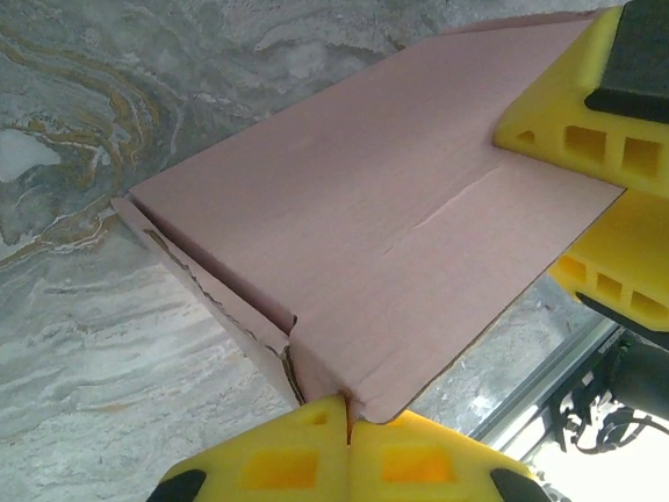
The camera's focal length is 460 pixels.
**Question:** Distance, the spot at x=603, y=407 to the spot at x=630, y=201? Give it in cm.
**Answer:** 38.4

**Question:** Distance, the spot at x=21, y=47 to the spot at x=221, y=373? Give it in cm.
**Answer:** 16.2

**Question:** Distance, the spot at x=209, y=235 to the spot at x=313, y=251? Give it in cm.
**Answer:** 3.5

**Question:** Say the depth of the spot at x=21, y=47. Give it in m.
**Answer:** 0.168

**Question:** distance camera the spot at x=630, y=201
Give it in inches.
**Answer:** 5.4

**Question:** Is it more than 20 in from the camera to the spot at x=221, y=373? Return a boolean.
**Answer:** false

